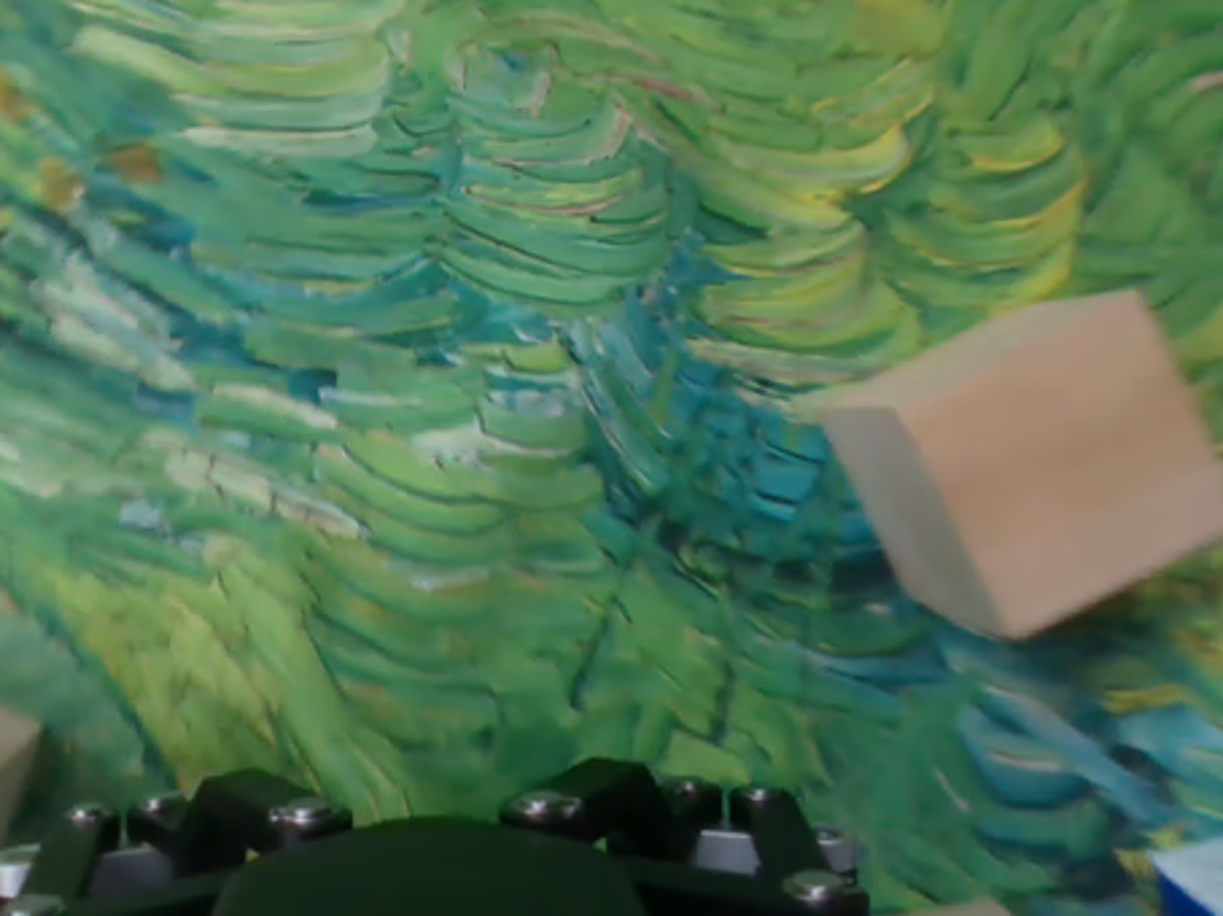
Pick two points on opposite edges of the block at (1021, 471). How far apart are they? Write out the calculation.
Real size ≈ 8.0 cm
Edges: (878, 538), (1188, 394)
Size in pixels = √((1188 - 878)² + (538 - 394)²) = 342 px
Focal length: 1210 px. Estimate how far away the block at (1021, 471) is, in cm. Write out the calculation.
Distance from the camera = focal length · real size / size in pixels = 1210 · 8.0 / 342 = 28.3 cm
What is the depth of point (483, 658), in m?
0.327
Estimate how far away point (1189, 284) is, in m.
0.329
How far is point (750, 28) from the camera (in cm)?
32.5
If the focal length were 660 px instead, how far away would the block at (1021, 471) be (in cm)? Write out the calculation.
Distance from the camera = focal length · real size / size in pixels = 660 · 8.0 / 342 = 15.4 cm
